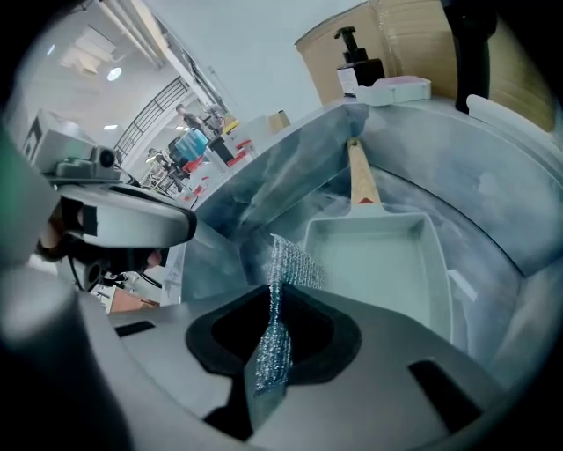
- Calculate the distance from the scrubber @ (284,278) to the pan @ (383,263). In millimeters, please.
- 130 millimeters
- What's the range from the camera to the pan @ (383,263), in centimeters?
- 14.0 centimeters
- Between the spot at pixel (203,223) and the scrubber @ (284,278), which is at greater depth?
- the spot at pixel (203,223)
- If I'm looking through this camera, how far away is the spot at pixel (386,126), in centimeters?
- 15.2 centimeters
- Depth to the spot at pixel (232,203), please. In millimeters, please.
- 220 millimeters
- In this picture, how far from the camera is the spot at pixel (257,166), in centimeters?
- 20.2 centimeters
